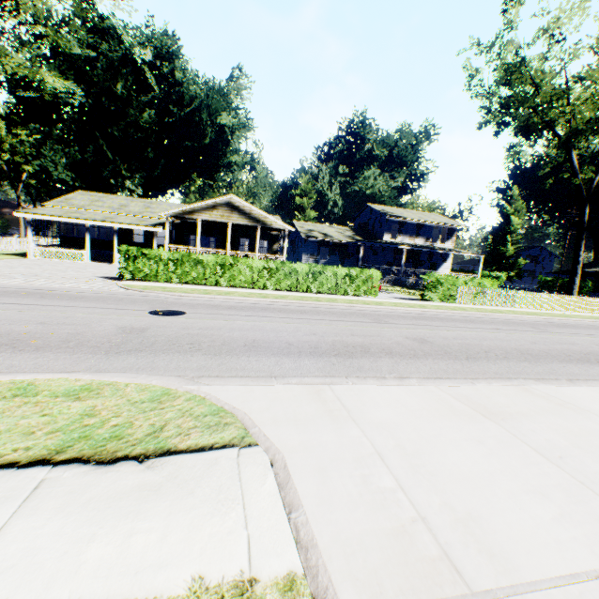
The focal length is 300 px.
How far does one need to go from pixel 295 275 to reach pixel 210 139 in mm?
45974

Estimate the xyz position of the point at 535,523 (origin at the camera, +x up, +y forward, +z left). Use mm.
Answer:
(-2022, 2712, -2133)

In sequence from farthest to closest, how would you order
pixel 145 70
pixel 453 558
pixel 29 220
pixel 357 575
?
pixel 145 70
pixel 29 220
pixel 453 558
pixel 357 575

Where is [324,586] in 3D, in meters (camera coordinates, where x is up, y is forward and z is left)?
(-1.87, 1.96, -0.16)

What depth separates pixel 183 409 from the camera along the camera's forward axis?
12.7ft

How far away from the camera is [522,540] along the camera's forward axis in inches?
99.5

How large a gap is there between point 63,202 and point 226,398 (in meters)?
32.2

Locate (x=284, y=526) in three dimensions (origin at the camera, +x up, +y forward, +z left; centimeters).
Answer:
(-178, 236, 11)

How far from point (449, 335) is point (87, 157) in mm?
53108

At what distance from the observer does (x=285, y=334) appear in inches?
328

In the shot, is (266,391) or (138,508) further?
(266,391)

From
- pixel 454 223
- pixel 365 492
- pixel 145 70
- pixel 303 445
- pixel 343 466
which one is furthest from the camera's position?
pixel 145 70

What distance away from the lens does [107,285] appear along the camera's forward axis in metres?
13.5

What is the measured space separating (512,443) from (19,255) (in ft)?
111

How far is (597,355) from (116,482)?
42.8ft

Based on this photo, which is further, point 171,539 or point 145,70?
point 145,70

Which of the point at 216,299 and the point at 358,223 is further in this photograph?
the point at 358,223

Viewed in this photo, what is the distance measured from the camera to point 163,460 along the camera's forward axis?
2.93 meters

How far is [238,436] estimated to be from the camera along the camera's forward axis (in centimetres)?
343

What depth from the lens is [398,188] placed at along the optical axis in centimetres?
5109

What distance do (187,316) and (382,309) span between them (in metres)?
9.61

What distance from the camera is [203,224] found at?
29035 mm

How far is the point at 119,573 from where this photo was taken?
75.0 inches
